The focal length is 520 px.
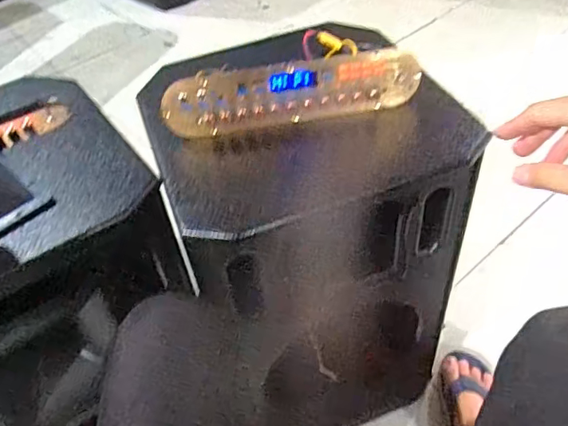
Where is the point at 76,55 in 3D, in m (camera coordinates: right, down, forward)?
(-0.770, -0.584, 1.945)

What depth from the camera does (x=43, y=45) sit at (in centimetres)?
196.1

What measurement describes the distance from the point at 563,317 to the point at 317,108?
0.331 metres

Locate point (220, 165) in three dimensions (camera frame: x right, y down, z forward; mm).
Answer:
(-70, -53, 583)

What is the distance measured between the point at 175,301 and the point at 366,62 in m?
0.334

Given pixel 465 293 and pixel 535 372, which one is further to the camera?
pixel 465 293

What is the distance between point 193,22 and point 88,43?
431 mm

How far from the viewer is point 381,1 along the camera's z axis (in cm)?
199.2

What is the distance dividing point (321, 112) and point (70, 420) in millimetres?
494

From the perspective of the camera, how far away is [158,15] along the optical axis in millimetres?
2235

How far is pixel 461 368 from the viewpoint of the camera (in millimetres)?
949

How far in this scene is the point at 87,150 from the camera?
61.3cm

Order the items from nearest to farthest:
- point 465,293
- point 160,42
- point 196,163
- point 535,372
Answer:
1. point 535,372
2. point 196,163
3. point 465,293
4. point 160,42

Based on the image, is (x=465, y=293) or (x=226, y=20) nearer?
(x=465, y=293)

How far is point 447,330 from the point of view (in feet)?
3.495

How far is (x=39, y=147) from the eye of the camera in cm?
62.8

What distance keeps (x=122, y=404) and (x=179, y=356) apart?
0.219 ft

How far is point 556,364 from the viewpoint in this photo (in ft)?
1.529

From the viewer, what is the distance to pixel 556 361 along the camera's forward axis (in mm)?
468

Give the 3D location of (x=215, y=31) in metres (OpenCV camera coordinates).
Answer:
(-0.268, -0.712, 2.060)

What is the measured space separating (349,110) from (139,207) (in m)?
0.262

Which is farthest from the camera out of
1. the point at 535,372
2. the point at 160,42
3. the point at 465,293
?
the point at 160,42

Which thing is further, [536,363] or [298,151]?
[298,151]
